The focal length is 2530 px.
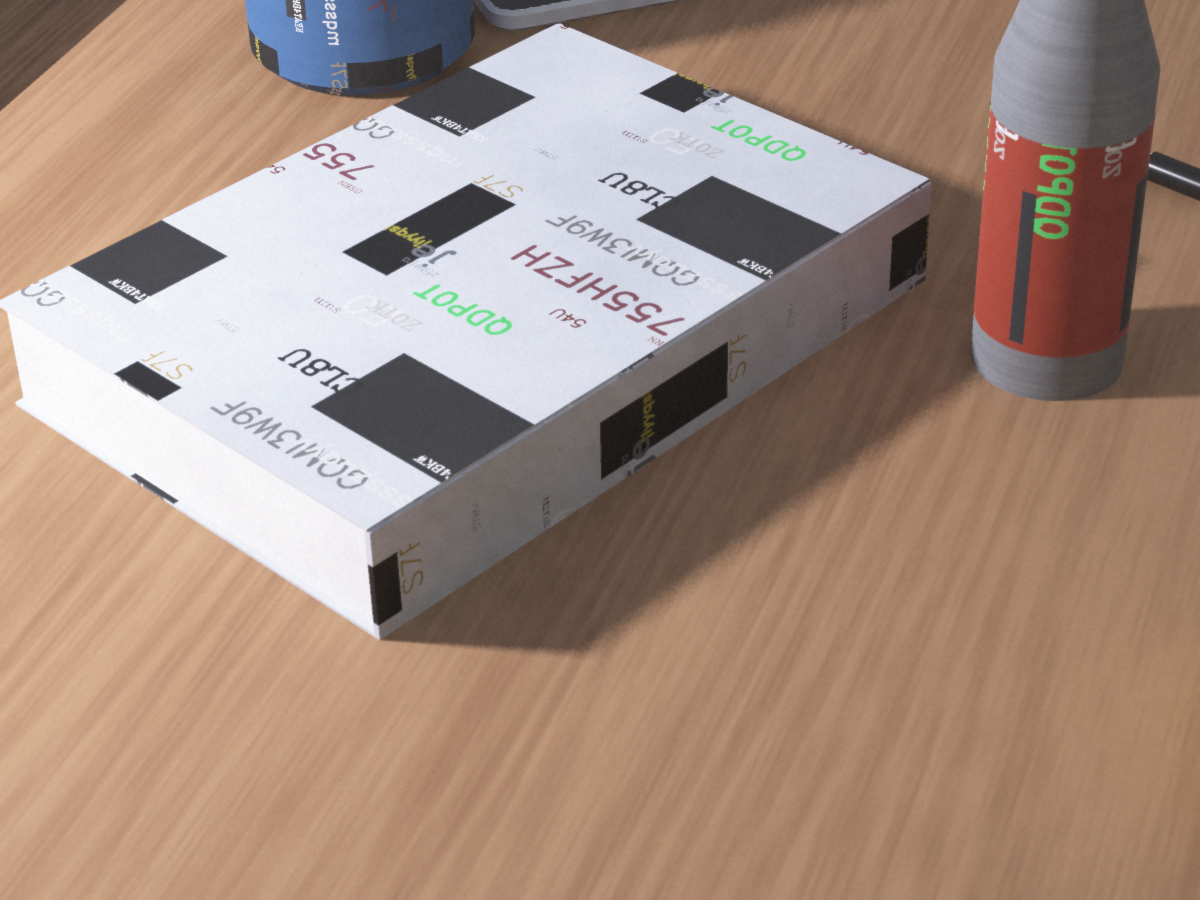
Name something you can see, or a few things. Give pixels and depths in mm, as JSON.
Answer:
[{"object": "book", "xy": [464, 315], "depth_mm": 692}]

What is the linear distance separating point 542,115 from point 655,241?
82 mm

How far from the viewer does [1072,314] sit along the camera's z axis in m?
0.697

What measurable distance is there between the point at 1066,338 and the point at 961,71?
0.198 m

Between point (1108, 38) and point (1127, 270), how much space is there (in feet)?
0.241

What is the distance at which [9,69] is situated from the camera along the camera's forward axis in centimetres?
264.0

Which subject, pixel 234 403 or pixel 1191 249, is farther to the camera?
pixel 1191 249

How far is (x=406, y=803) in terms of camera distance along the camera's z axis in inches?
23.24

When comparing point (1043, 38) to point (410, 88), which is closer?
point (1043, 38)

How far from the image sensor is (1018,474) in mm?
687

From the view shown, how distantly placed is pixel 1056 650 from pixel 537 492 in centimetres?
14.0

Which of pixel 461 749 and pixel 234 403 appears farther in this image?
pixel 234 403

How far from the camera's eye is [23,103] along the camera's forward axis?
0.868m

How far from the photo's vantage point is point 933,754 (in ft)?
1.968

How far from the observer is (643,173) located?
2.468ft

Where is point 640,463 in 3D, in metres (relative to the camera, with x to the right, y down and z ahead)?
(0.011, 0.004, 0.692)

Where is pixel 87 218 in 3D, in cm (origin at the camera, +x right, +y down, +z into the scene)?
(-16.3, -7.4, 80.6)

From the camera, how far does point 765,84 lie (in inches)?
34.19
